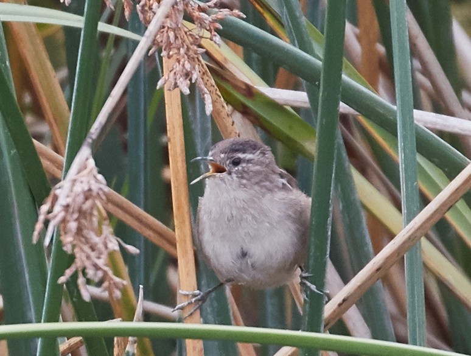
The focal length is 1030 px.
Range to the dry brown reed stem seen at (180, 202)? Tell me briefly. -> Somewhere near 44.9 cm.
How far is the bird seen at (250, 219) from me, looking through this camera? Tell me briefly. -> Somewhere near 49.3 cm.
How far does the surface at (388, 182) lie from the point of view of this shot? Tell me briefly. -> Roughly 58.5 cm.
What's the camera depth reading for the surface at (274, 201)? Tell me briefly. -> The surface at (274, 201) sits about 50.0 cm away.
